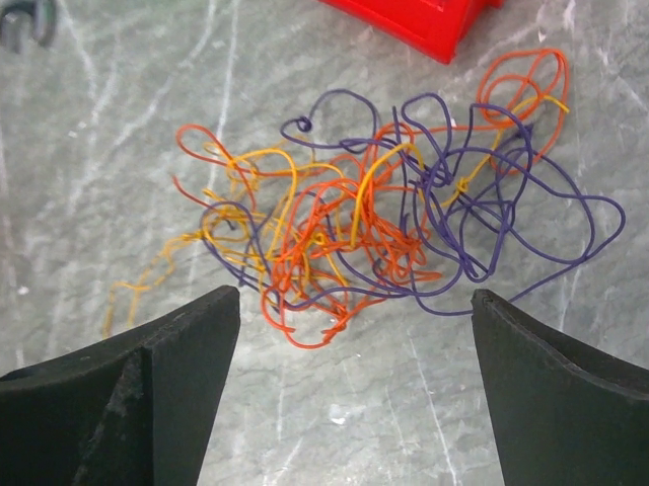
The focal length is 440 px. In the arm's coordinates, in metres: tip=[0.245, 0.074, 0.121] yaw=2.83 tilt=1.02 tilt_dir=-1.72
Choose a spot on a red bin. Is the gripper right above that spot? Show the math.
Red bin: pixel (429, 22)
Spot straight below the gripper: (410, 297)
Offset right in the image ≈ 0.019 m
Offset up in the image ≈ 0.143 m
Image right, in the arm's axes = (cos(yaw), sin(yaw)) = (cos(2.83), sin(2.83)) = (-0.952, 0.307)
Image up, in the arm's axes = (-sin(yaw), cos(yaw)) = (-0.307, -0.952)
Move = offset right × image right + offset up × image up = 0.019 × (-0.952, 0.307) + 0.143 × (-0.307, -0.952) = (-0.062, -0.130) m
Target = tip + move = (0.245, 0.074) + (-0.062, -0.130) = (0.183, -0.056) m
Distance to move = √((-0.062)² + (-0.130)²) = 0.144 m
Lined up (within 0.02 m)? 0.144 ≥ 0.02, so no
